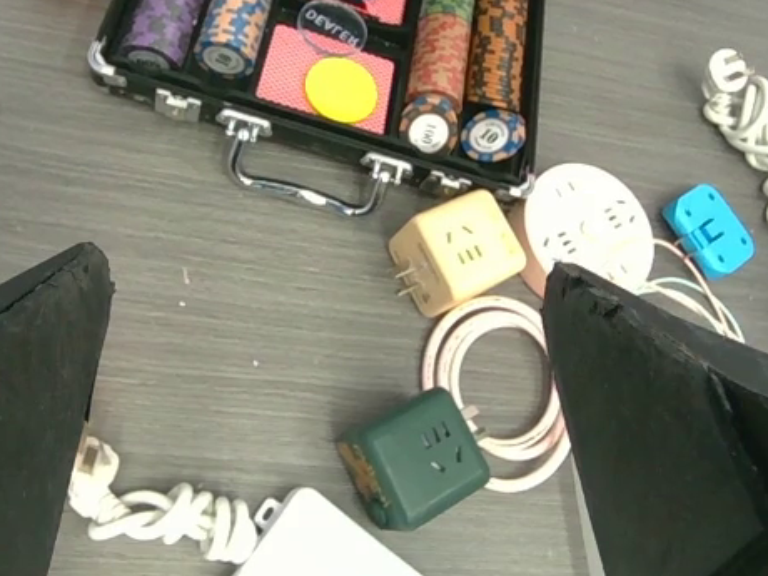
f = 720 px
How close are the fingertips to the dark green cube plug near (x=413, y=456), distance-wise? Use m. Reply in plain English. The gap is 0.260 meters.
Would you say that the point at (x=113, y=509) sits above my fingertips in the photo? No.
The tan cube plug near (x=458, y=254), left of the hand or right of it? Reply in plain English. Right, that's it.
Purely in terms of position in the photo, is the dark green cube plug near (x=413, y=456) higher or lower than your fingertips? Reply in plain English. In the photo, the dark green cube plug near (x=413, y=456) appears lower than the fingertips.
